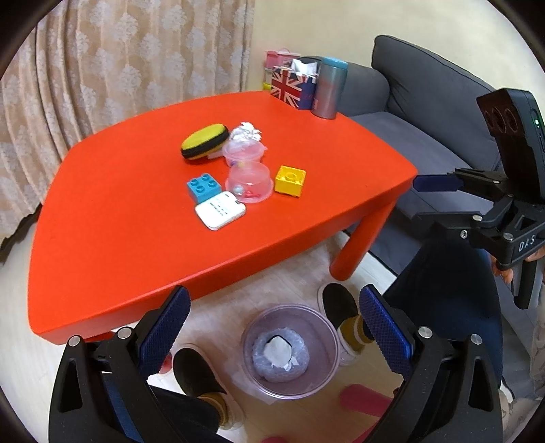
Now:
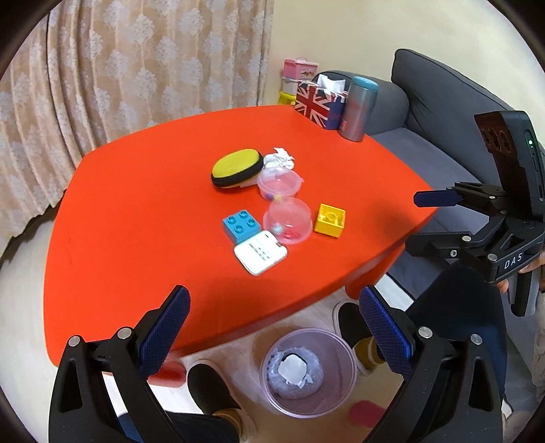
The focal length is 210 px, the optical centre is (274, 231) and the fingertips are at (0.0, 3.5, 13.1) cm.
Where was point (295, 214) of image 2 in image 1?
[255, 175]
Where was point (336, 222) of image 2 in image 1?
[295, 181]
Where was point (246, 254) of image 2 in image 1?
[205, 211]
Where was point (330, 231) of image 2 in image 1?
[290, 190]
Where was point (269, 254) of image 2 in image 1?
[227, 210]
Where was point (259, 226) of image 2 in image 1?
[219, 186]
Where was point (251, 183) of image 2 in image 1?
[218, 154]
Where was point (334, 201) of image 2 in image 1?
[297, 165]
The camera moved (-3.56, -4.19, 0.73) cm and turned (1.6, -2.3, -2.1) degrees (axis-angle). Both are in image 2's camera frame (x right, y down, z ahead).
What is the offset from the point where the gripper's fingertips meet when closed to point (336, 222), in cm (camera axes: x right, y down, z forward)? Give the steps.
In image 1: (295, 181)
Lens distortion: small
With the camera's turn undone = (295, 181) rotated by (-1.6, 2.3, 2.1) degrees = (305, 188)
Parallax in y = 188 - 222 = -34 px
Pixels from centre = 188 - 231 = -43 px
Depth = (focal length × move down - pixels from centre × move ahead) / parallax = (210 × (-4.19) - (-43) × 0.73) / (-34) = (-879.9 - (-31.39)) / (-34) = -848.51 / (-34) = 25.0 cm
Right of the camera = (x - centre x) × depth / focal length = (336 - 274) × 25.0 / 210 = 7.4 cm
Down from the camera = (y - centre y) × depth / focal length = (222 - 231) × 25.0 / 210 = -1.1 cm
Offset = (right, down, depth) - fingertips = (7.4, -1.1, 25.0) - (0.0, 3.5, 13.1) = (7.4, -4.6, 11.9) cm
Would closing now pinch that exact spot? no
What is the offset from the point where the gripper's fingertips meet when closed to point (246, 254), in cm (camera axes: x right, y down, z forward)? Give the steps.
In image 1: (205, 211)
Lens distortion: small
With the camera's turn undone = (205, 211) rotated by (-1.6, 2.3, 2.1) degrees = (215, 215)
Parallax in y = 215 - 254 = -39 px
Pixels from centre = 215 - 231 = -16 px
Depth = (focal length × move down - pixels from centre × move ahead) / parallax = (210 × (-4.19) - (-16) × 0.73) / (-39) = (-879.9 - (-11.68)) / (-39) = -868.22 / (-39) = 22.3 cm
Right of the camera = (x - centre x) × depth / focal length = (246 - 274) × 22.3 / 210 = -3.0 cm
Down from the camera = (y - centre y) × depth / focal length = (254 - 231) × 22.3 / 210 = 2.4 cm
Offset = (right, down, depth) - fingertips = (-3.0, 2.4, 22.3) - (0.0, 3.5, 13.1) = (-3.0, -1.1, 9.2) cm
Would closing now pinch that exact spot? no
